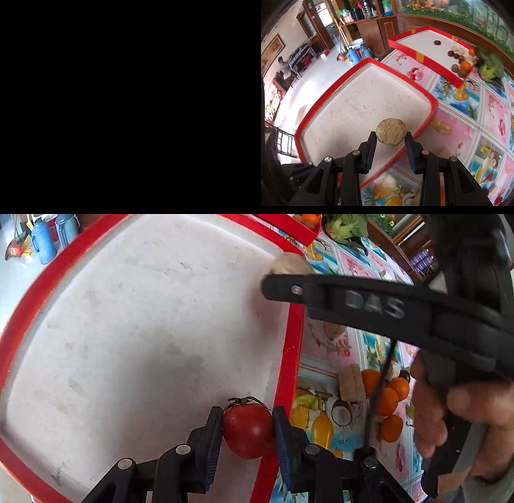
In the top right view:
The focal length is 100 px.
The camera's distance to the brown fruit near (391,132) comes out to 11 cm.
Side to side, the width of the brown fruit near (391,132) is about 3 cm.
